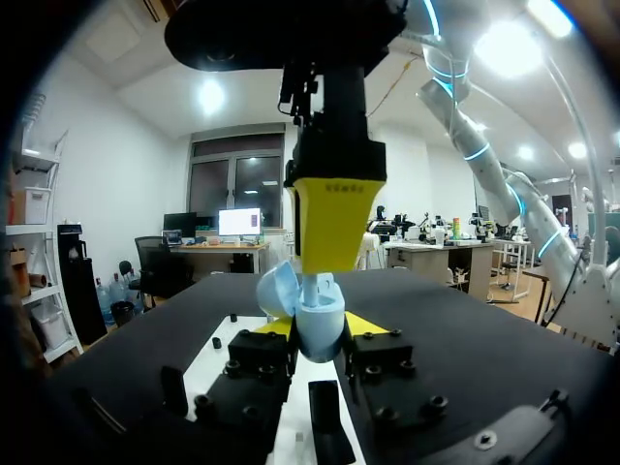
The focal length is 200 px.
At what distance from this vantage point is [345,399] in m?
0.134

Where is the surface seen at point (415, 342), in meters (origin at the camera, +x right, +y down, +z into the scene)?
(0.126, 0.139, 0.220)

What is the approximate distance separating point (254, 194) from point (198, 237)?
42.72 inches

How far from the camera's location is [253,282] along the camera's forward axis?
1.817 feet

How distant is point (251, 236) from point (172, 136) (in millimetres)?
2292

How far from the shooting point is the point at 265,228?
2.760 meters

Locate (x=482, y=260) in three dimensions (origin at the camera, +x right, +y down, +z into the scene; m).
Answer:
(1.409, 0.201, 1.329)

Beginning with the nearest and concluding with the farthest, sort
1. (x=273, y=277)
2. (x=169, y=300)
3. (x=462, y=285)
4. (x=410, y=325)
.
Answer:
(x=273, y=277) < (x=410, y=325) < (x=169, y=300) < (x=462, y=285)

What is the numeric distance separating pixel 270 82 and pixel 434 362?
2.567 m

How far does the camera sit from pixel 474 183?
106.56 inches

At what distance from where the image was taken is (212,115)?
2203 mm

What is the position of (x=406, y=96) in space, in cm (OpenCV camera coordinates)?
(108.5, -174.6, 191.9)

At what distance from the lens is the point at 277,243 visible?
8.569 feet

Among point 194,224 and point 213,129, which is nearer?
point 194,224

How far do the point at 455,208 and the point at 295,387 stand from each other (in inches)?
136.43

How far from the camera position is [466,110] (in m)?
1.855

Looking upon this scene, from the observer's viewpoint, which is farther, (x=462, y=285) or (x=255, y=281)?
(x=462, y=285)

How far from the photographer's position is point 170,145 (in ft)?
7.642

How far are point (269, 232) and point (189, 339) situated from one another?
8.171 ft

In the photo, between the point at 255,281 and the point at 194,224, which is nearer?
the point at 255,281

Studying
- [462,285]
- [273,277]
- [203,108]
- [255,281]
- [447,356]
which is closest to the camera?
[273,277]

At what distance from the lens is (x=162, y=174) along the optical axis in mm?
2249

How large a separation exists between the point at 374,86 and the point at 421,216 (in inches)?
74.46
